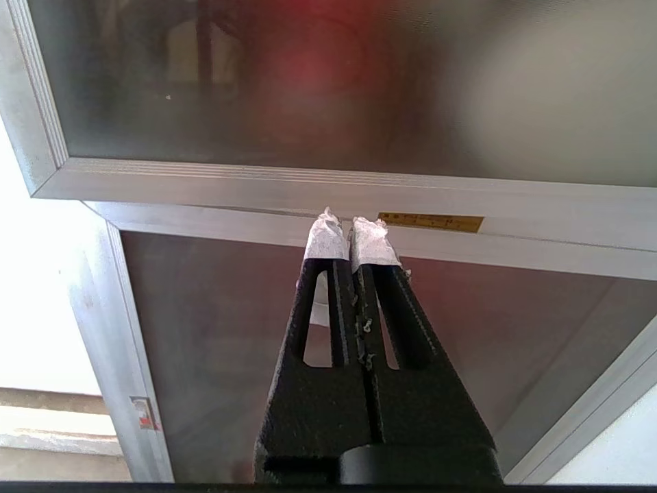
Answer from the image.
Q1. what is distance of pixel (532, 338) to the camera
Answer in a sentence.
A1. Relative to the camera, pixel (532, 338) sits at a depth of 48.6 centimetres.

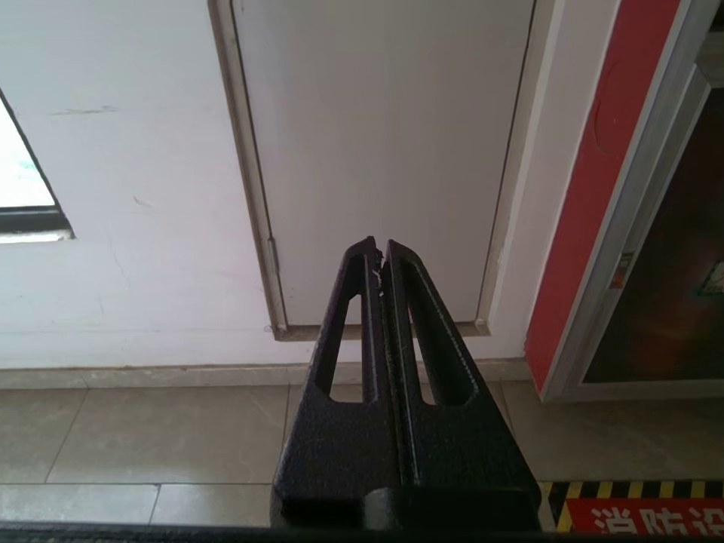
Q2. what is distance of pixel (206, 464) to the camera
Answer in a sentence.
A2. Relative to the camera, pixel (206, 464) sits at a depth of 120.4 centimetres.

